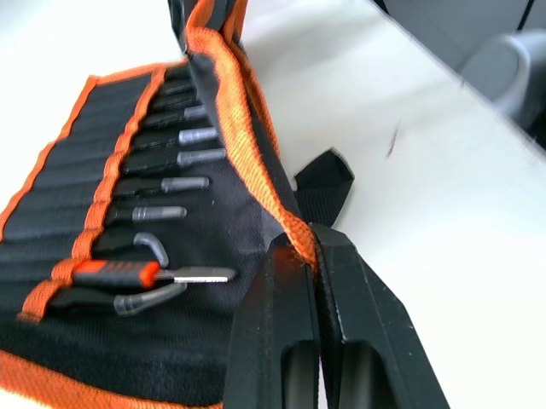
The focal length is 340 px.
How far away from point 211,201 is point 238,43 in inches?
3.24

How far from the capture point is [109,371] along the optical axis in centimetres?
11.0

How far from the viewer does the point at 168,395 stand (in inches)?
4.23

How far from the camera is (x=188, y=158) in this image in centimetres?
17.0

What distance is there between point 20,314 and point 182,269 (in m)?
0.07

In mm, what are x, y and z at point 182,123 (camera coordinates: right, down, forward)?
(-51, -45, 190)

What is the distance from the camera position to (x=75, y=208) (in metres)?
0.17

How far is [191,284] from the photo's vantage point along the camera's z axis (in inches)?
5.23

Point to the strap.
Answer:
(327, 181)

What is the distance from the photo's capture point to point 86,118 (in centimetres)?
21.3

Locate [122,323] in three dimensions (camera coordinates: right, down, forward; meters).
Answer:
(-0.058, 0.046, 0.128)

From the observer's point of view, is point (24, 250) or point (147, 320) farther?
point (24, 250)

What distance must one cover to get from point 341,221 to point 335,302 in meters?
0.07

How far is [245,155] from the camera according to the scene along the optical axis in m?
0.10

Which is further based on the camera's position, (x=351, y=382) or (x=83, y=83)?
(x=83, y=83)

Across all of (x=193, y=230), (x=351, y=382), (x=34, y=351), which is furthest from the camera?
(x=193, y=230)

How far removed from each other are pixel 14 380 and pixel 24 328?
21 millimetres

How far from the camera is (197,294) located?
129 mm
